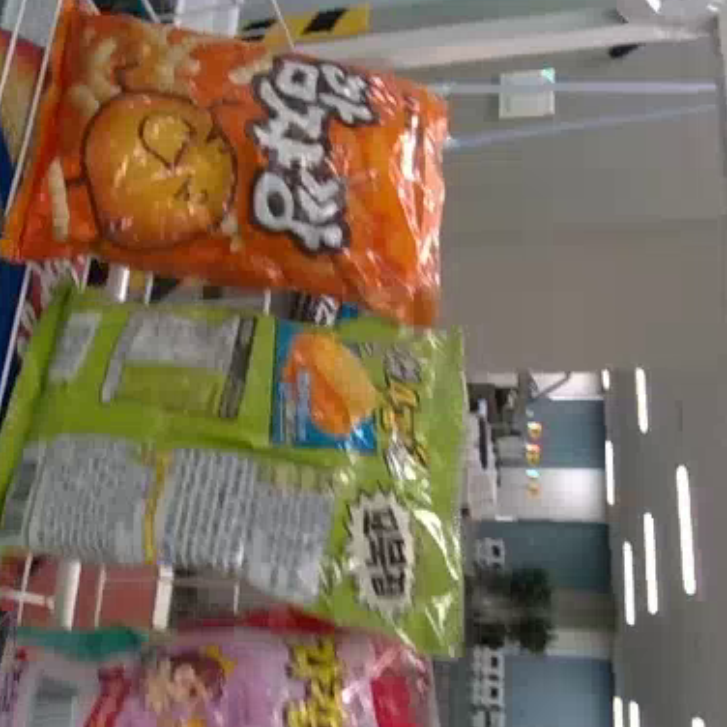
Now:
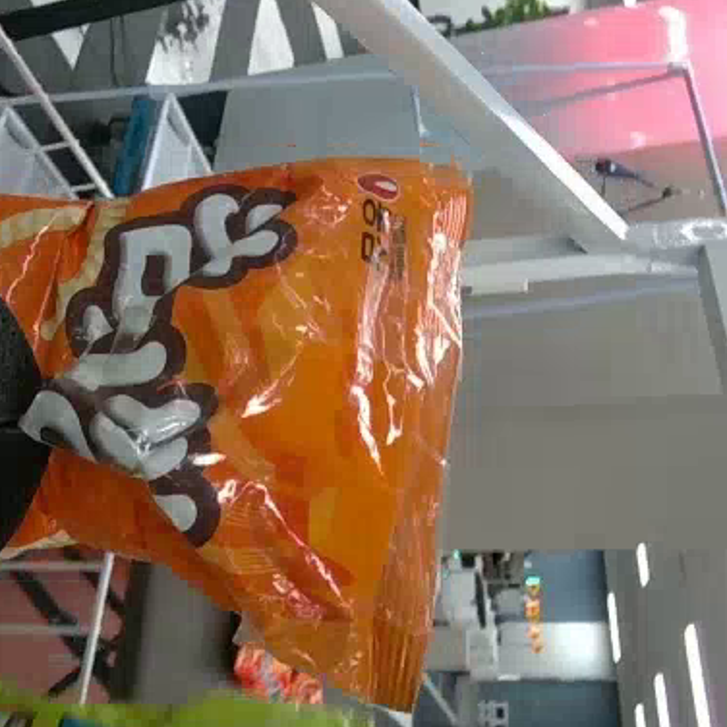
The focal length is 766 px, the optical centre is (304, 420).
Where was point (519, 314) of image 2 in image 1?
[543, 140]
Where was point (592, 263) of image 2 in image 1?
[627, 33]
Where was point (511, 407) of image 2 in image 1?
[531, 231]
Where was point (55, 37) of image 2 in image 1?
out of view
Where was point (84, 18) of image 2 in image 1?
out of view
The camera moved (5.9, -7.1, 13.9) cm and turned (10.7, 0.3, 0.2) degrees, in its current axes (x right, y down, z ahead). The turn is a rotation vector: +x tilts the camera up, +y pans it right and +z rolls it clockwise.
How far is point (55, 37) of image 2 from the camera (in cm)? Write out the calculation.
In image 1: out of view, so can't triangulate
Estimated depth ≈ 206.4 cm
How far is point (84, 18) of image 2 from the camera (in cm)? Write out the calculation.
In image 1: out of view, so can't triangulate
Estimated depth ≈ 179.1 cm
